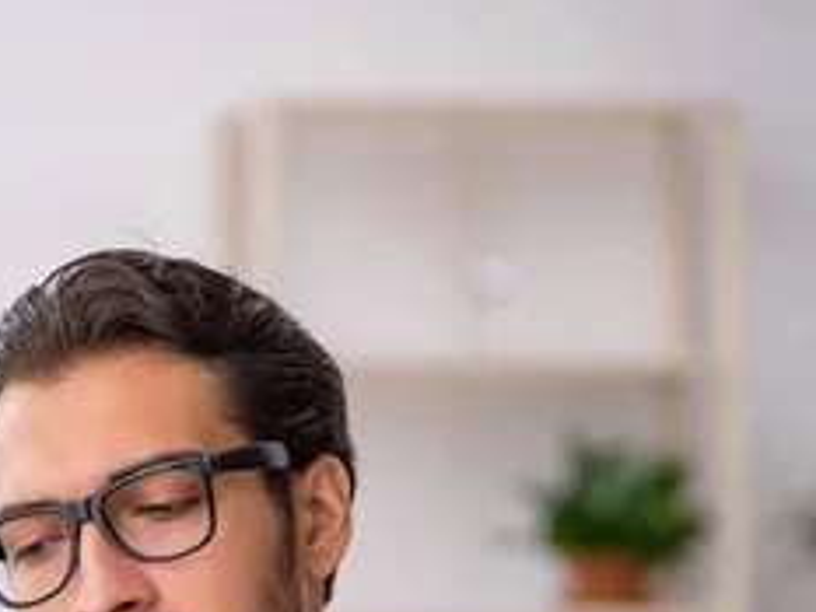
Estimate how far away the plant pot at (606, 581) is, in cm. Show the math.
Endpoints: (565, 577), (650, 577)
Real size ≈ 14.7 cm
Size in the image = 650 - 565 = 85 px
Focal length ≈ 3340 px
Depth = focal length × real size / size in the image = 3340 × 14.7 / 85 = 577.6 cm
